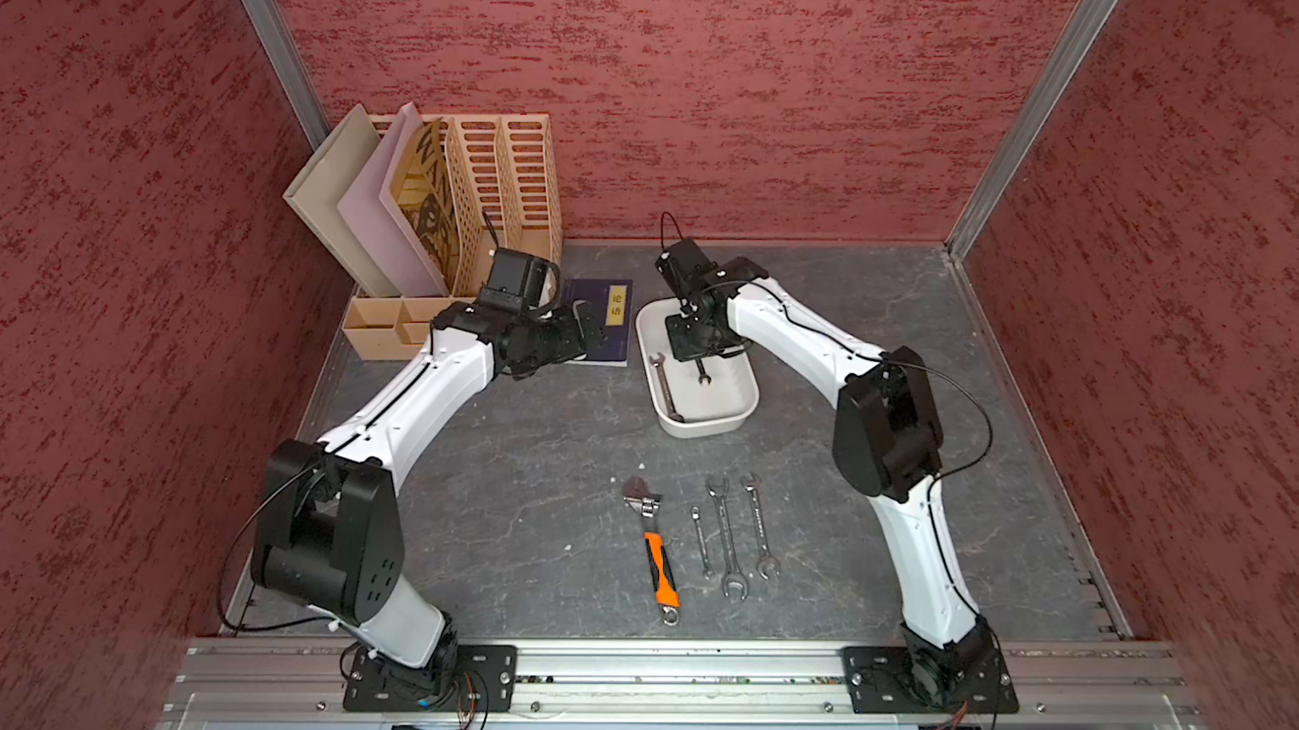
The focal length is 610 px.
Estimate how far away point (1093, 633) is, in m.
0.803
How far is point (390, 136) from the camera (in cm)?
96.7
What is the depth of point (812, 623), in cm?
80.3
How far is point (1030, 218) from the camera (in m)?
1.063
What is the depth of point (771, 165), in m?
1.128
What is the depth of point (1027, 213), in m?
1.067
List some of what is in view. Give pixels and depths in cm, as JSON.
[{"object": "medium silver combination wrench", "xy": [768, 564], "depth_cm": 84.4}, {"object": "large silver combination wrench", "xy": [736, 586], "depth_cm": 82.4}, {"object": "orange handled adjustable wrench", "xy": [638, 496], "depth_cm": 89.4}, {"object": "small silver combination wrench", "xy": [708, 569], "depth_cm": 84.1}, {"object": "aluminium front rail", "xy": [1072, 681], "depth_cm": 77.4}, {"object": "yellow patterned book", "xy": [426, 194], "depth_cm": 101.8}]
